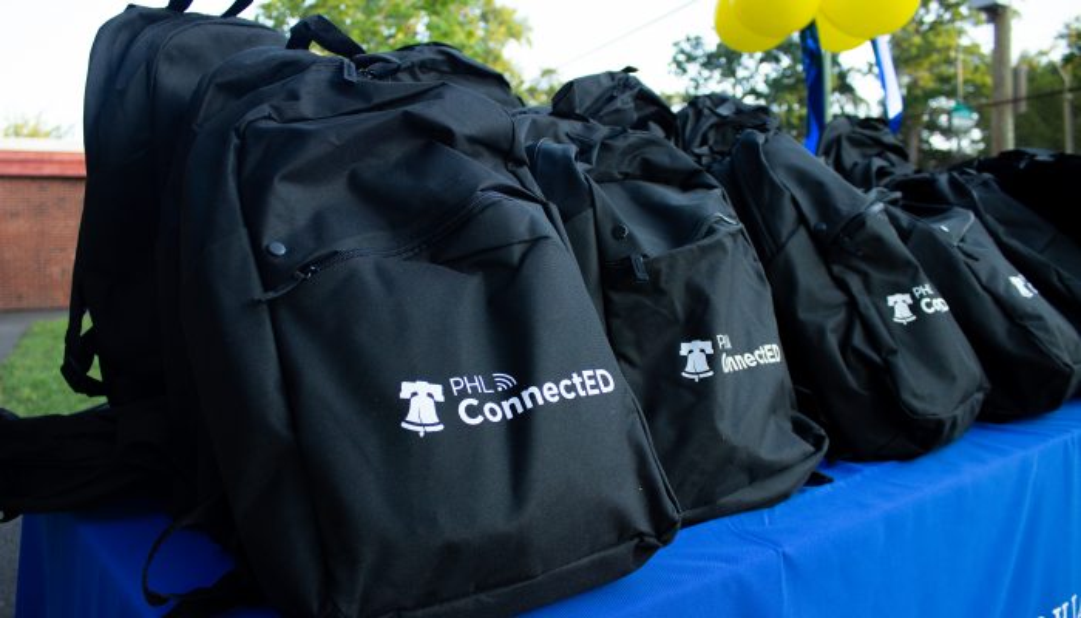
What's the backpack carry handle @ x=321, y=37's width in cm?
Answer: 2.7 cm
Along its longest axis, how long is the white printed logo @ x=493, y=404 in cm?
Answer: 15.7 cm
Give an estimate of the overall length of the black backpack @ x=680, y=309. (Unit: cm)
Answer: 44.2 cm
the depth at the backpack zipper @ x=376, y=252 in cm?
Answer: 85.2 cm
